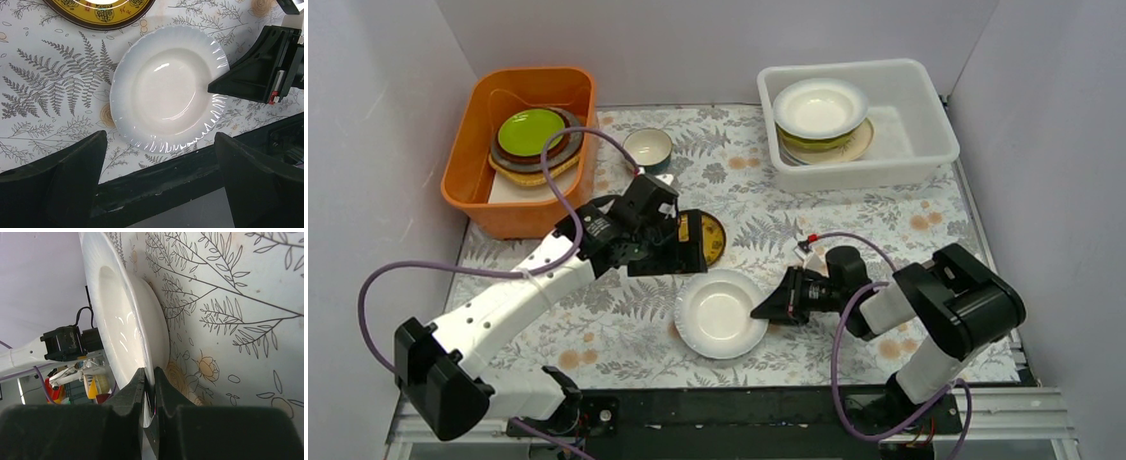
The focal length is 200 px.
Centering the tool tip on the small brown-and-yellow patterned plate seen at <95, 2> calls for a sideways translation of 7.8cm to the left.
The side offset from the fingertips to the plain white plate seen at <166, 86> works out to 0.7cm to the right.
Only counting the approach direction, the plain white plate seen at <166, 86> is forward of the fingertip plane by 14.2cm.
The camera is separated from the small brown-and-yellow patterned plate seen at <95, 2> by 23.8cm.
